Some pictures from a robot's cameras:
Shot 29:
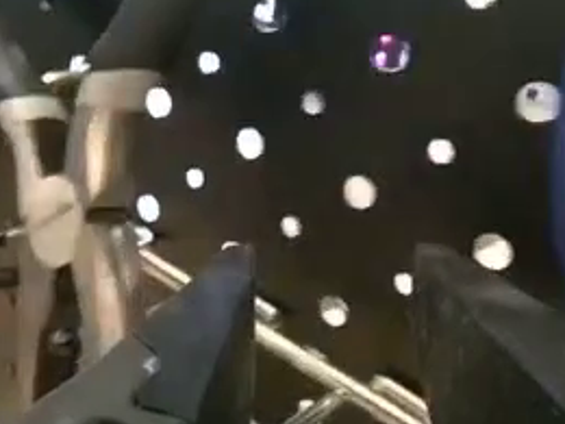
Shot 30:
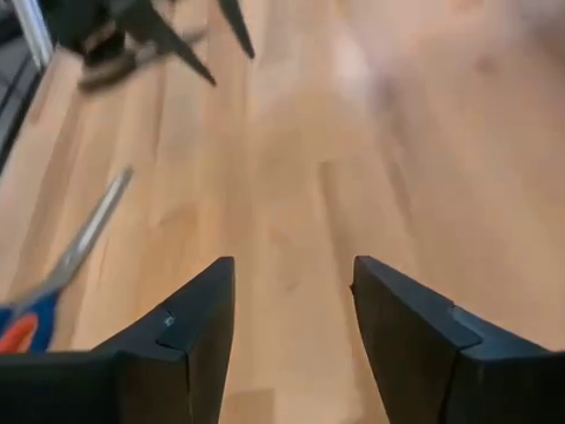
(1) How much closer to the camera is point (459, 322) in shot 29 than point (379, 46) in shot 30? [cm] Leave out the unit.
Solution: 22.1
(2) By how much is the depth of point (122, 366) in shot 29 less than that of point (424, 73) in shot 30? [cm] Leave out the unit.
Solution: 20.5
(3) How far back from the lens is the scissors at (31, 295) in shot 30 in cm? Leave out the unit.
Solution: 27.7
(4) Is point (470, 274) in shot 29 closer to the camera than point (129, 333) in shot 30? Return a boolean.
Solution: false
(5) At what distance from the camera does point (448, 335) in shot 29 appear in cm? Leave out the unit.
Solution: 8.9
